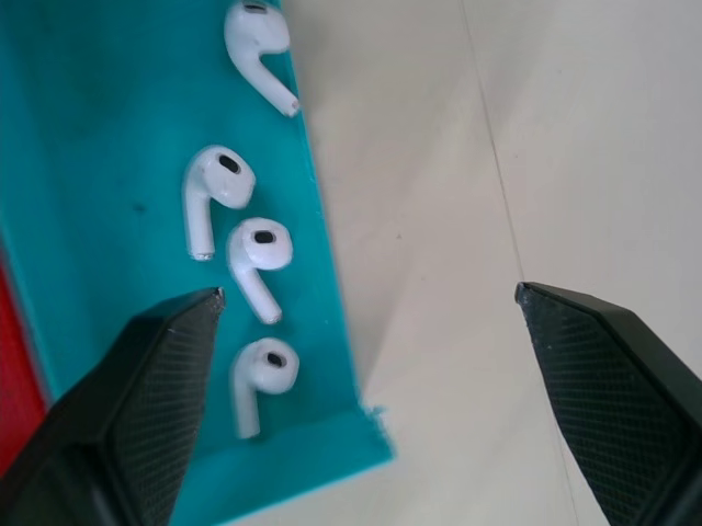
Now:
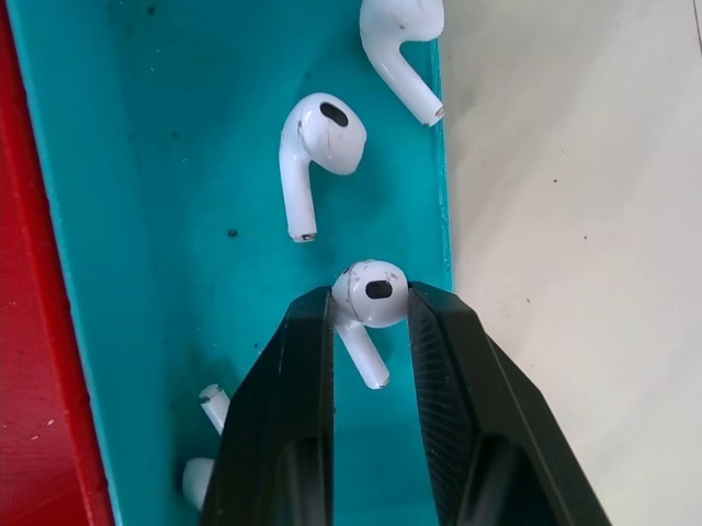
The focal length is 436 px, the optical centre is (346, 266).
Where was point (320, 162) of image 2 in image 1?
[219, 199]
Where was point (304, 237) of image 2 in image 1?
[203, 255]
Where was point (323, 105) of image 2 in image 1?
[220, 157]
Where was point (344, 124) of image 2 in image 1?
[237, 170]
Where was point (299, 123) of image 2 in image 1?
[202, 169]
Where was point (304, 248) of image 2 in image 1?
[204, 266]
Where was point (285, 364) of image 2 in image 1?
on the gripper
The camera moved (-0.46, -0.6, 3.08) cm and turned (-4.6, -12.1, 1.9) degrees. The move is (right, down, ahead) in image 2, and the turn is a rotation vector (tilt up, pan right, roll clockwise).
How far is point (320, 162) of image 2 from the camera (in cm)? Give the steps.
In image 1: (219, 199)
Lens distortion: small
Corrected for the turn = (219, 199) rotated by (4.6, 12.1, -1.9) degrees = (311, 168)
Shift in x = 311 - 320 = -9 px, too small to triangulate
Depth: about 10.7 cm
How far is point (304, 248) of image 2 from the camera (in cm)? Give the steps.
In image 1: (204, 266)
Lens distortion: small
Corrected for the turn = (204, 266) rotated by (4.6, 12.1, -1.9) degrees = (300, 235)
Shift in y = 235 - 248 = -13 px
Pixels from centre = 235 - 266 = -31 px
Depth = (focal length * move down - pixels from centre * move ahead) / shift = (436 * (-0.6) - (-31) * 3.08) / (-13) = (-261.6 - (-95.48)) / (-13) = -166.12 / (-13) = 12.8 cm
